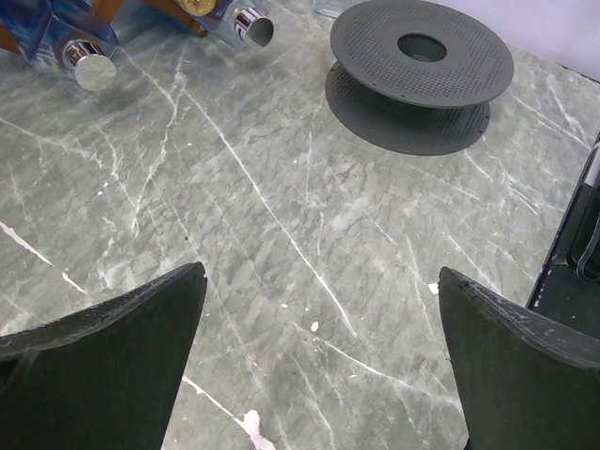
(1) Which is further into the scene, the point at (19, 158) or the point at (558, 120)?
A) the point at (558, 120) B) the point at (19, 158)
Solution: A
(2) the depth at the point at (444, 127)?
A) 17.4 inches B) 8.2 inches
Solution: A
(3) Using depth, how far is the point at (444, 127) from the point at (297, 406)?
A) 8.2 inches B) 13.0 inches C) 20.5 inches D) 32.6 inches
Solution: B
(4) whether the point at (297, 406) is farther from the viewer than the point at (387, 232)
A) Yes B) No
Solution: B
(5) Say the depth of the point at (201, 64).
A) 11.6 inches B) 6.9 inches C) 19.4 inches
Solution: C
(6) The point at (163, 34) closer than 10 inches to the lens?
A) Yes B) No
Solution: B
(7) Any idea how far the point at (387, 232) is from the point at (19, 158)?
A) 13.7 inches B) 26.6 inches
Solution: A
